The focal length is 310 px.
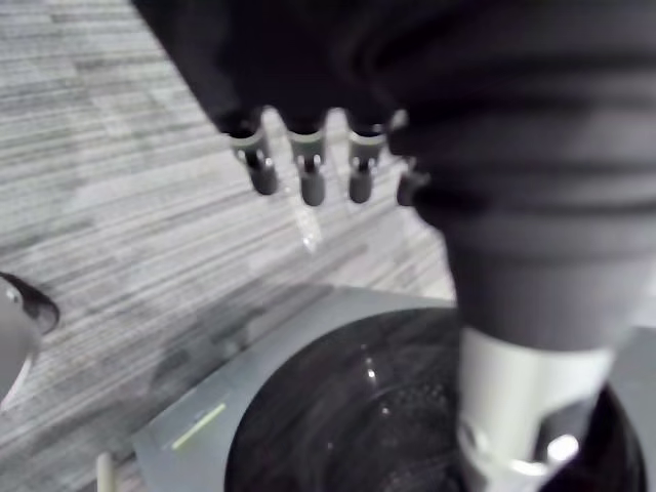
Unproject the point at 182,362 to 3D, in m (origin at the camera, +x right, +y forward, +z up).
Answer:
(-0.310, 0.625, -0.216)

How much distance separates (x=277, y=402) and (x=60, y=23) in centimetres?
68.0

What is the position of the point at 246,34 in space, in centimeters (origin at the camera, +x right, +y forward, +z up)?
(-1.8, 6.2, 4.4)

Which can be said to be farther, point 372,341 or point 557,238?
point 372,341

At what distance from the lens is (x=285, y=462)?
1.281ft

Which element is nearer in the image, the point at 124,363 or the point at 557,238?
the point at 557,238

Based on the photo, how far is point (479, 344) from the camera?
0.065 m

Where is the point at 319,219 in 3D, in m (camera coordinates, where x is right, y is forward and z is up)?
(-0.047, 0.835, 0.095)

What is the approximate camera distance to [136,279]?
567 mm

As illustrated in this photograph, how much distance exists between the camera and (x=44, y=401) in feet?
1.606

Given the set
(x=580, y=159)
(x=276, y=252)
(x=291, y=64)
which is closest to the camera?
(x=580, y=159)

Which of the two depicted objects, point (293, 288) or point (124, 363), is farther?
point (293, 288)

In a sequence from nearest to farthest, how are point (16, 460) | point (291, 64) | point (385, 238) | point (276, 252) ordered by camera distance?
point (291, 64) < point (16, 460) < point (276, 252) < point (385, 238)

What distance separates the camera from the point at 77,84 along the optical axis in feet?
1.634

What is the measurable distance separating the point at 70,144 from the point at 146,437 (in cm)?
50.5

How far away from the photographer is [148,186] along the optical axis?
0.571 m

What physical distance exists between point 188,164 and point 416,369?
567mm

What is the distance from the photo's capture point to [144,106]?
56.1 cm

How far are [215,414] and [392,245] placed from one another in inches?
28.12

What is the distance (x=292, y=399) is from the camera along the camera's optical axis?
0.464m

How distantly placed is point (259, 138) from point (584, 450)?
1.402 feet

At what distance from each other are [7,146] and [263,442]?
565 millimetres

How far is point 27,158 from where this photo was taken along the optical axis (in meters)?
0.465
